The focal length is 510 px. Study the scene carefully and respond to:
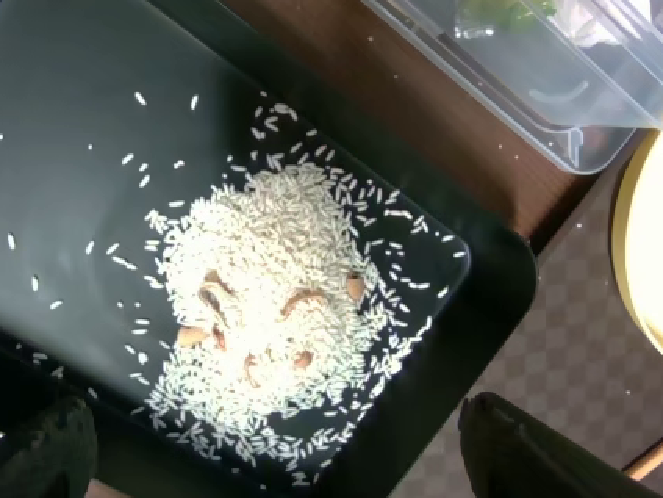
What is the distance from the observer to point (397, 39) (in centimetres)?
23.9

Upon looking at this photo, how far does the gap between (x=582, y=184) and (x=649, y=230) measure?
4.8 centimetres

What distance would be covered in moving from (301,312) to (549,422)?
0.165m

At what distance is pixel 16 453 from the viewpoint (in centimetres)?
6.8

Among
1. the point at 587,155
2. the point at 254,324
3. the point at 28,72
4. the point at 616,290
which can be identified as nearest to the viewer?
the point at 28,72

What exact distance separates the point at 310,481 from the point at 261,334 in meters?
0.090

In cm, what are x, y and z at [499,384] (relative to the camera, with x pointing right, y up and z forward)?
(9.1, -7.4, 29.1)

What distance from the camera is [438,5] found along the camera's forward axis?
0.233m

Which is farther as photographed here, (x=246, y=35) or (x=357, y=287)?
(x=357, y=287)

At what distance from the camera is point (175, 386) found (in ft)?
0.792

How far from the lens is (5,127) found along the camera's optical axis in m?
0.200

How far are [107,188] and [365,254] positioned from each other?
125mm

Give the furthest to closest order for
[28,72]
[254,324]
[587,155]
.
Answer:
1. [587,155]
2. [254,324]
3. [28,72]

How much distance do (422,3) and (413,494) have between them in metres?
0.254

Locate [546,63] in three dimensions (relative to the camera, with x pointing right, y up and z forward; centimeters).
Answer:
(9.9, 8.7, 24.7)

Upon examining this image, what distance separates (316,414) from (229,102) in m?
0.161

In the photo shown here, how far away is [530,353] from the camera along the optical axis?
0.958ft

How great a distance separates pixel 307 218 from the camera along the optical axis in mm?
241

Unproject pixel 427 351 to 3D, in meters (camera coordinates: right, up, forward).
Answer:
(0.049, -0.053, 0.272)

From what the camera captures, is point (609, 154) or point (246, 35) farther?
point (609, 154)

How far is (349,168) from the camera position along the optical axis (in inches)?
9.56

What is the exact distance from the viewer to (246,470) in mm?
262

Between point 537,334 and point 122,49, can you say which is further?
point 537,334
